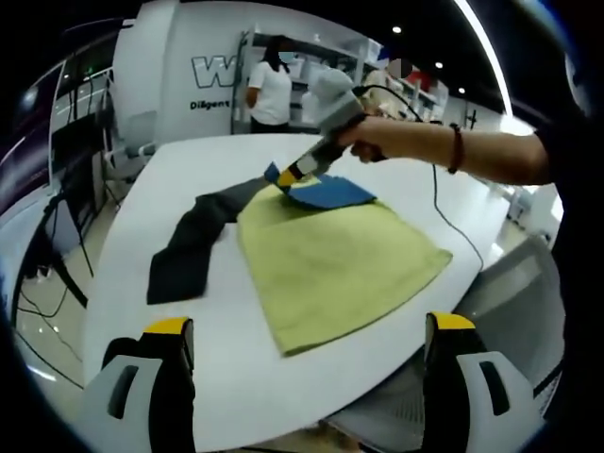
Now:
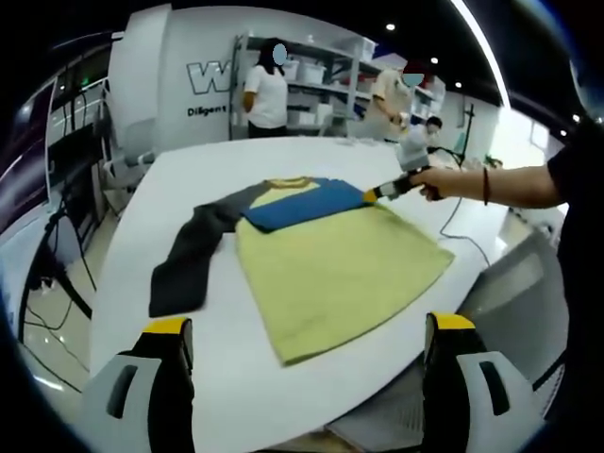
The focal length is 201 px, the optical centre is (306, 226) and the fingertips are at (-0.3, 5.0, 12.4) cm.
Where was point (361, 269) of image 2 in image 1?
[361, 263]
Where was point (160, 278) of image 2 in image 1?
[160, 266]
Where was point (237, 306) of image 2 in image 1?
[238, 295]
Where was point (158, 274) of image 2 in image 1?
[157, 261]
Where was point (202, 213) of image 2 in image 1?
[204, 203]
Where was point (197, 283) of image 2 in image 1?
[197, 272]
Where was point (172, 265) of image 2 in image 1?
[172, 253]
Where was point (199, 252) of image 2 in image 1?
[200, 241]
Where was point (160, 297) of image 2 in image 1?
[159, 285]
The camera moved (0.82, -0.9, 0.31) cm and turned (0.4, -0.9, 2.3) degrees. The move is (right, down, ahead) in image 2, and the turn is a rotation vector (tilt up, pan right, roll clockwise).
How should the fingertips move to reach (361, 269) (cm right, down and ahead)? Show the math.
Match in image 1: (361, 263)
Lens distortion: small
With the camera's turn undone = (361, 263) rotated by (-0.4, 0.9, -2.3) degrees = (366, 262)
Shift in y = 262 - 269 = -7 px, too small to triangulate
Depth by eye ≈ 29.6 cm
Right of the camera ≈ 8.6 cm
Down from the camera ≈ 6.6 cm
From the fingertips = (right, down, depth) - fingertips = (8.6, 6.6, 29.6) - (-0.3, 5.0, 12.4) = (8.9, 1.6, 17.2) cm
Between the fingers? no
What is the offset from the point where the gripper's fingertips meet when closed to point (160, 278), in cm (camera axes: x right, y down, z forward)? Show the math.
Match in image 1: (160, 266)
Lens distortion: too large to triangulate
Depth by eye ≈ 22.5 cm
Right of the camera ≈ -20.8 cm
Down from the camera ≈ 7.5 cm
From the fingertips = (right, down, depth) - fingertips = (-20.8, 7.5, 22.5) - (-0.3, 5.0, 12.4) = (-20.5, 2.5, 10.1) cm
Between the fingers? no
